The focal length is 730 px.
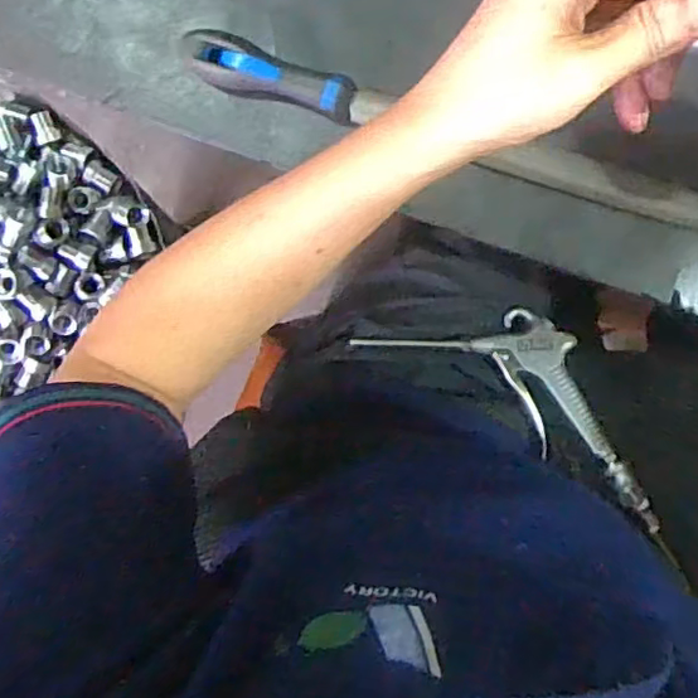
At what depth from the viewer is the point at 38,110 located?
52.2cm

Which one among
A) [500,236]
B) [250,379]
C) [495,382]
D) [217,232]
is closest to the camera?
[217,232]

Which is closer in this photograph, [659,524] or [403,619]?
[403,619]

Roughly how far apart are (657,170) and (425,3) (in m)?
0.18

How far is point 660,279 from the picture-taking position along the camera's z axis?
0.44 meters

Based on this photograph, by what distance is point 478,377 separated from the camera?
56.9cm

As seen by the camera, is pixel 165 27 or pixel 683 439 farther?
pixel 683 439

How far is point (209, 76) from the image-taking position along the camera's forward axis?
0.45m

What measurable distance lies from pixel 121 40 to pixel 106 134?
553 mm

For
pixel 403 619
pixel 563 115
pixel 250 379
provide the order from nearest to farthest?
pixel 403 619 → pixel 563 115 → pixel 250 379

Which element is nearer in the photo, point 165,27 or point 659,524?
point 165,27

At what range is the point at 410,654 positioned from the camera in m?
0.24

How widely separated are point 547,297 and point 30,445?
41.3cm

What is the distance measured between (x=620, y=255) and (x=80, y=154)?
372mm

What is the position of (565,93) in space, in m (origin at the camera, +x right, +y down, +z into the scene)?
(0.083, -0.099, 0.276)

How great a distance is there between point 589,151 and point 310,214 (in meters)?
0.22

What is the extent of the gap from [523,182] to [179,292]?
0.730 feet

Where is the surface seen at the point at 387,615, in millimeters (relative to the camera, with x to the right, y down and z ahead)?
(13, 89, 256)

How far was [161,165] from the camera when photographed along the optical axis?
106.6 cm

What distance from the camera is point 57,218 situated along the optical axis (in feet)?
1.61

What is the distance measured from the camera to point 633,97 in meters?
0.31

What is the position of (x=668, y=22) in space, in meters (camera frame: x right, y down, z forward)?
(0.117, -0.120, 0.262)

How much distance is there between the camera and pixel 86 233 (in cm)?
50.3
